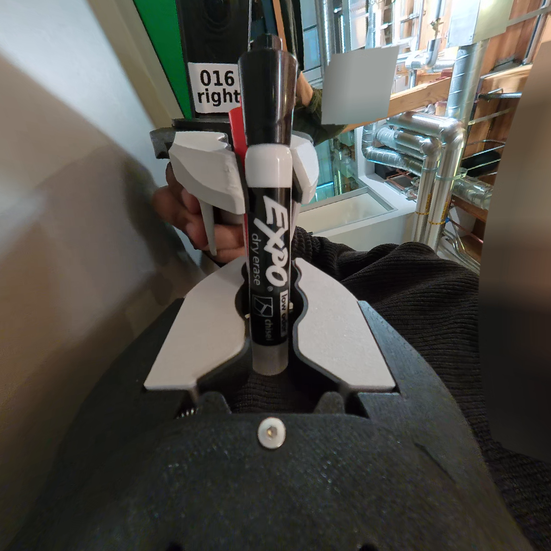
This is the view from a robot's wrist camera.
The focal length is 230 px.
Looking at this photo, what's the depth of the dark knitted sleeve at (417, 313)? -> That's 28.5 cm.
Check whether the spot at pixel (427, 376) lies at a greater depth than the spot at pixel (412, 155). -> No.
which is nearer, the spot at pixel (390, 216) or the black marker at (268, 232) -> Going with the black marker at (268, 232).
